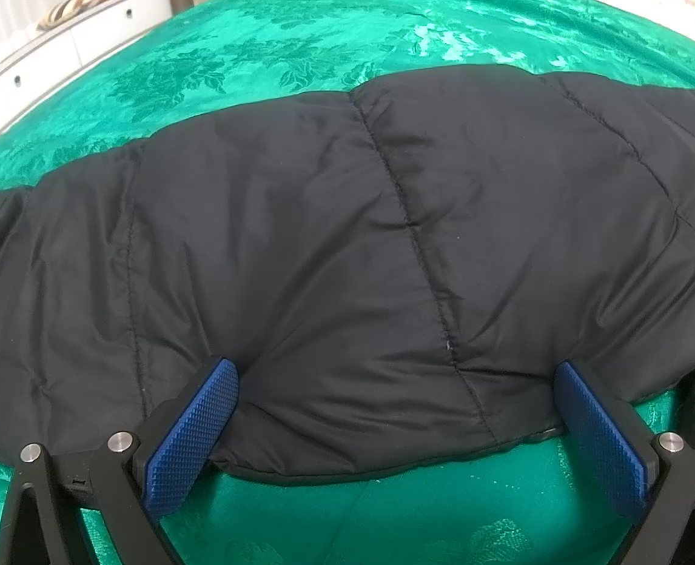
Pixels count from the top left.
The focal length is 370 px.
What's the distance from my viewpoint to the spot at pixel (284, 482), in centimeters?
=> 9.1 centimeters.
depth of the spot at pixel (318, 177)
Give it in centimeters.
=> 12.7 centimeters.
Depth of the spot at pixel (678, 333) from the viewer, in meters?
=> 0.078 meters.
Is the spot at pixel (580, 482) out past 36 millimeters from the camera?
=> Yes.
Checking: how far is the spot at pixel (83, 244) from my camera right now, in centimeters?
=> 12.3 centimeters.
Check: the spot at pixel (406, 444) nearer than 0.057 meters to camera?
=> No.
